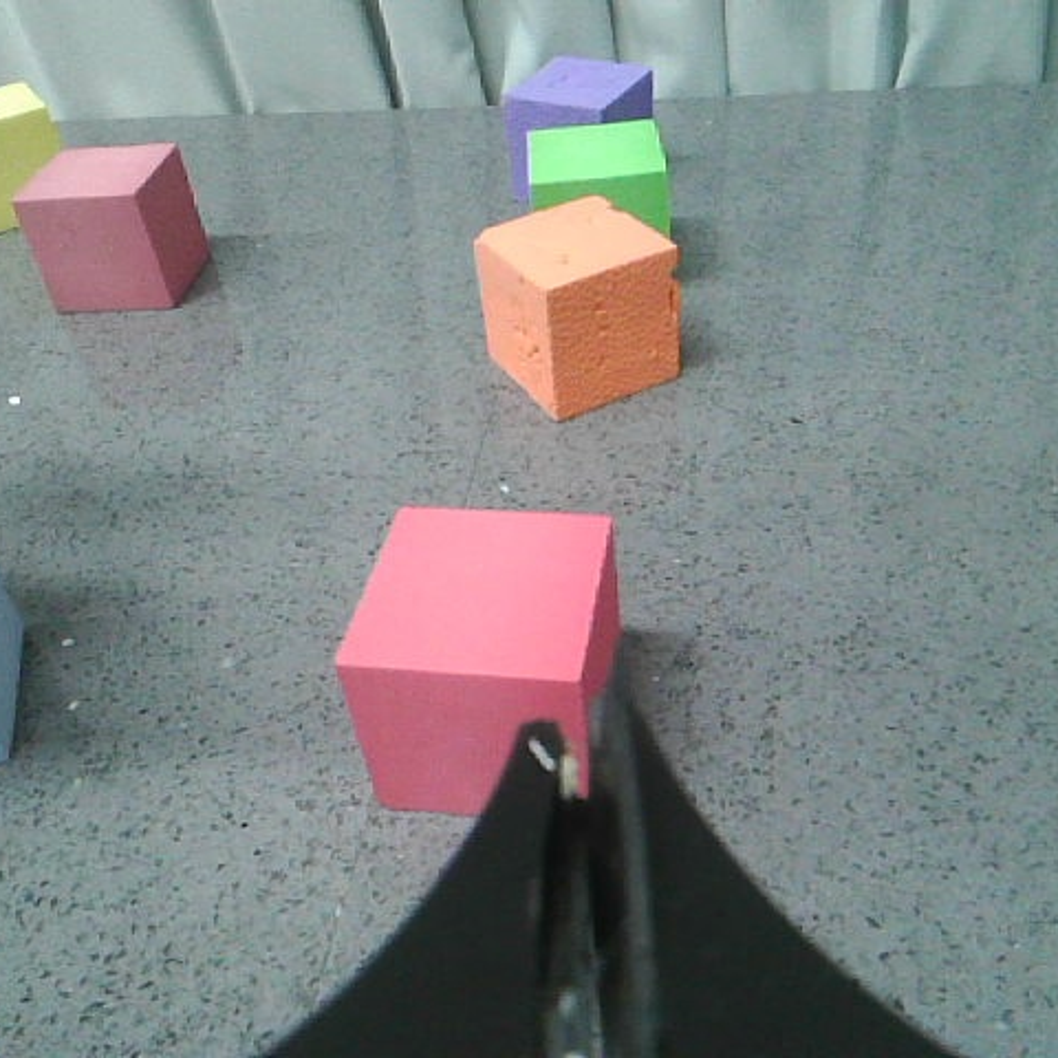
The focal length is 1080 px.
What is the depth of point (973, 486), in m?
0.390
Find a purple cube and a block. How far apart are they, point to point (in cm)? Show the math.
Purple cube: at (574, 89), depth ≈ 56.6 cm
Block: at (486, 627), depth ≈ 27.1 cm
Difference in the image plane ≈ 24.7 cm
Depth difference = 56.6 − 27.1 = 29.5 cm
Straight-line distance = √(difference in the image plane² + depth difference²) = √(24.7² + 29.5²) = 38.5 cm
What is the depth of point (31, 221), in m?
0.514
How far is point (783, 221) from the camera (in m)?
0.564
